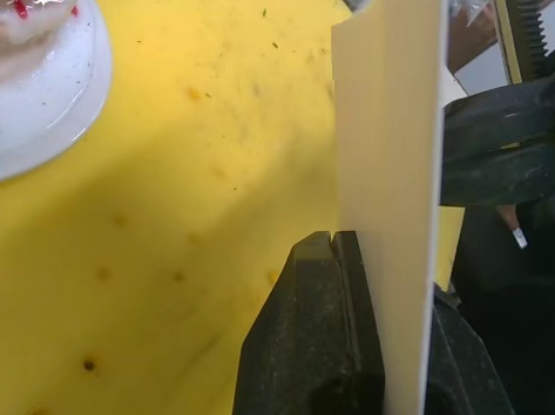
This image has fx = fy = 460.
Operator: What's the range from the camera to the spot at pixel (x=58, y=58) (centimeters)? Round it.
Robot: 14cm.
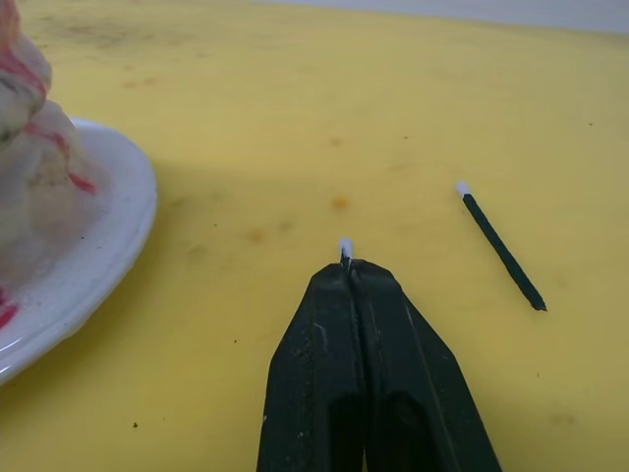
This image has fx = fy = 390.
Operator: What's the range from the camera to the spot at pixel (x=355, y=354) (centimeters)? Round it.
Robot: 6cm.
